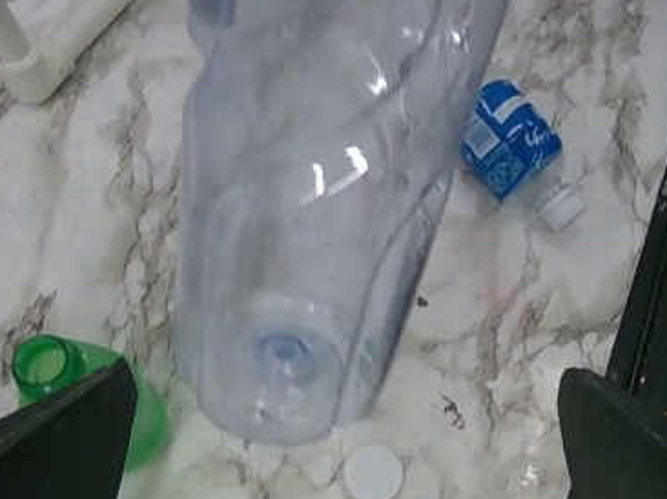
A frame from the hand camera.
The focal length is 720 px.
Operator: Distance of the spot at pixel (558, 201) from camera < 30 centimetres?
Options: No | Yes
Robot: No
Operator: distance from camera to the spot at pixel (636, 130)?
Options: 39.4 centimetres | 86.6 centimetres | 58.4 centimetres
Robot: 58.4 centimetres
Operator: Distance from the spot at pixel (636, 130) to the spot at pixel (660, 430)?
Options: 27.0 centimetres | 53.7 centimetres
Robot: 53.7 centimetres
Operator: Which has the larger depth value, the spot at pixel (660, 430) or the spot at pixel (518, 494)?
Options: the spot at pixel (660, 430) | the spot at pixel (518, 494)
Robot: the spot at pixel (518, 494)
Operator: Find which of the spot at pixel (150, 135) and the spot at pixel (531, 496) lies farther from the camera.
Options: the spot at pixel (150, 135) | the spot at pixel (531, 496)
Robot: the spot at pixel (150, 135)
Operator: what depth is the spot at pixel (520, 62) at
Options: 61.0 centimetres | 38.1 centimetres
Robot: 61.0 centimetres
